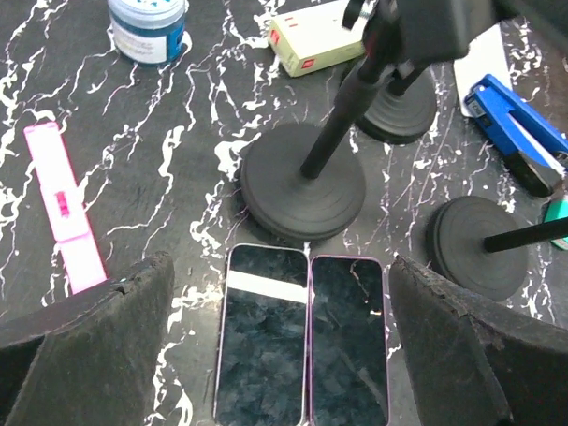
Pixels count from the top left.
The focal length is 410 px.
### Suppose the phone located at 259,390 gets towed away from the blue stapler located at 540,154. Which side of the phone located at 259,390 is at the front, left or right?
Left.

### Moving the blue stapler located at 540,154 away from the photo's centre by pulling: which side is the puller on, left or right?
Right.

### To spot the stand located at 476,243 near the beginning of an edge-to-edge sweep of the photo, should the sweep begin at the left or right edge?
Right.

